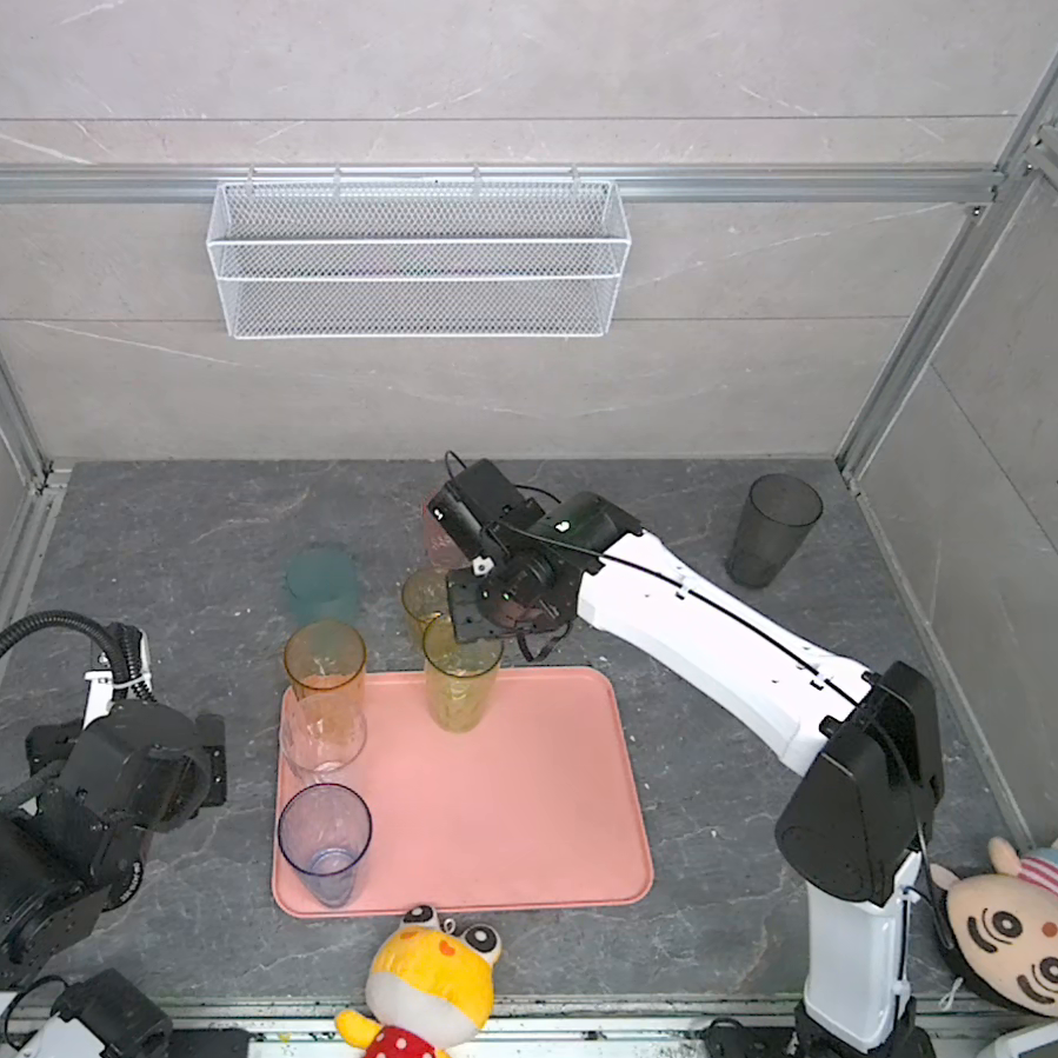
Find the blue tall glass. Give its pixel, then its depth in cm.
(327, 836), 79.5 cm
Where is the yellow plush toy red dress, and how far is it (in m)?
(430, 984), 0.727 m
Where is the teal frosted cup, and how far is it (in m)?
(311, 577), 0.977 m
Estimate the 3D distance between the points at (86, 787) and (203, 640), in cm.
56.4
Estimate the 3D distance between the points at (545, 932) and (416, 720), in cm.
25.3
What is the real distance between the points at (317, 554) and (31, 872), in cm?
70.4
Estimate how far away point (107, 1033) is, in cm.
64.2
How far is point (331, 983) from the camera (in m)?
0.802
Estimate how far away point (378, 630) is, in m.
1.059
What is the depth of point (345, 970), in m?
0.808
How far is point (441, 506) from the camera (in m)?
0.689
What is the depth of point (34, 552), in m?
1.165
